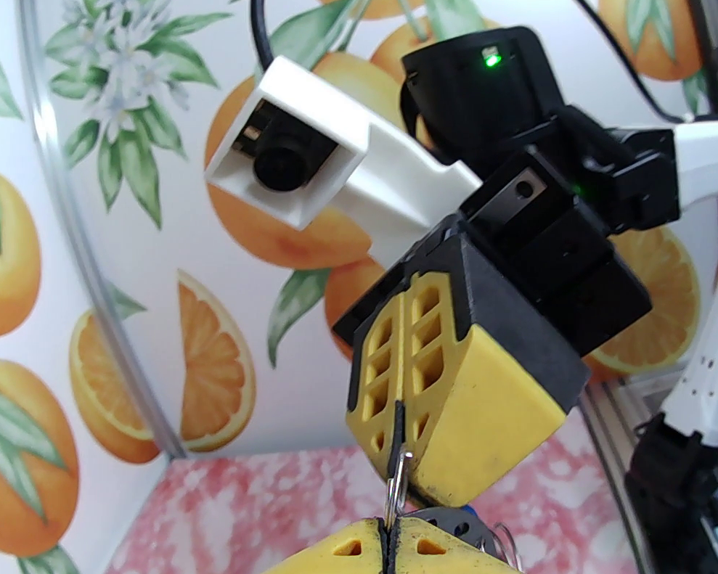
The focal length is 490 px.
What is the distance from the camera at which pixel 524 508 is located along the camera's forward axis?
0.517m

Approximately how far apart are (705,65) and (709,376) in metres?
0.464

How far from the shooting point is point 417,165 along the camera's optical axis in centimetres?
16.6

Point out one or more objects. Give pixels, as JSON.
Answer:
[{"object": "small metal ring", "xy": [397, 482]}, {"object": "blue key", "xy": [468, 509]}]

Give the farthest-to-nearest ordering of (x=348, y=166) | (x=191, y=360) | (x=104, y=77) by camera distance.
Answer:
1. (x=191, y=360)
2. (x=104, y=77)
3. (x=348, y=166)

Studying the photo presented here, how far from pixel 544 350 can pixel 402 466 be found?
5.1 cm

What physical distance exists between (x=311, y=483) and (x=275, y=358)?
0.661 feet

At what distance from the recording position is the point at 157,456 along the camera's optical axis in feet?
2.670

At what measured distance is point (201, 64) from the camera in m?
0.604

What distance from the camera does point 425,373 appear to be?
4.78 inches

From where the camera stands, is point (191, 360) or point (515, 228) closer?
point (515, 228)

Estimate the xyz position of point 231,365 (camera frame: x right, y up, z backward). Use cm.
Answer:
(-20.8, -12.6, -77.0)

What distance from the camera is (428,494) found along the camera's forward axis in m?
0.101

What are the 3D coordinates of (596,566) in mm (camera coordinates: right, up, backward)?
(243, -291, -400)

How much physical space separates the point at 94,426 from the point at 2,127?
0.497m

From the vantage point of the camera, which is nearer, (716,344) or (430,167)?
(430,167)

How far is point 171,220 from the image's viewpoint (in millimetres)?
694

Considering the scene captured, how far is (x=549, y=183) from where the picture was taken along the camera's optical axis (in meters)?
0.145
